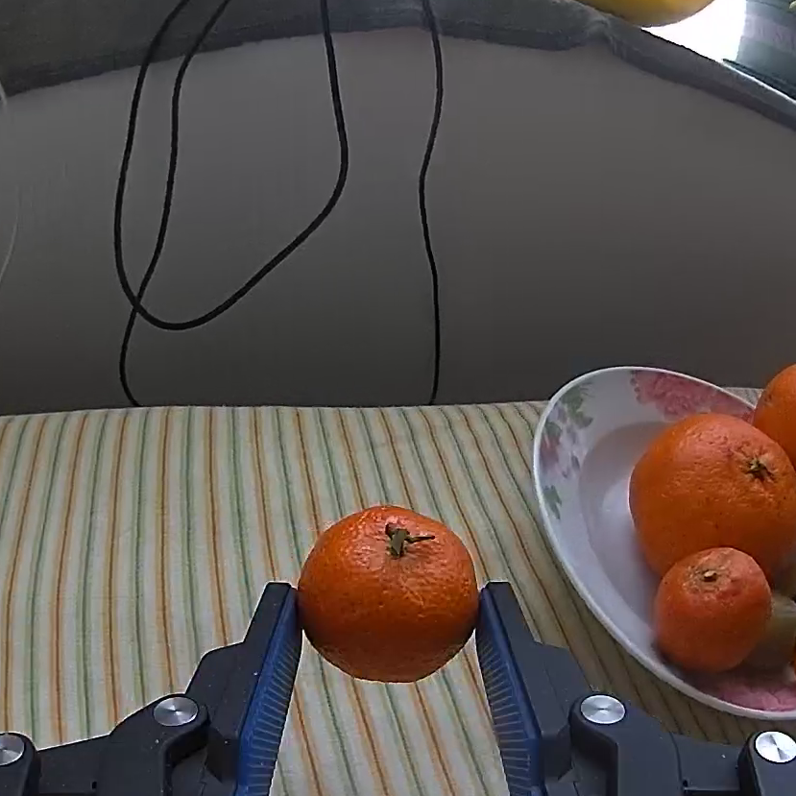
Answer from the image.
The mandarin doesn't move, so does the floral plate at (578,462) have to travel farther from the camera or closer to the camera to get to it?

Closer.

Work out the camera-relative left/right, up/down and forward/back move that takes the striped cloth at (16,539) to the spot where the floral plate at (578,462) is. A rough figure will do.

0.21 meters right, 0.03 meters up, 0.05 meters forward.

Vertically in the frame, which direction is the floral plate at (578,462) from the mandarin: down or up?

Up.

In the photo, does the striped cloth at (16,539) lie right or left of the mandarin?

Left.

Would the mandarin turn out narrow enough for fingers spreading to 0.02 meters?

No.

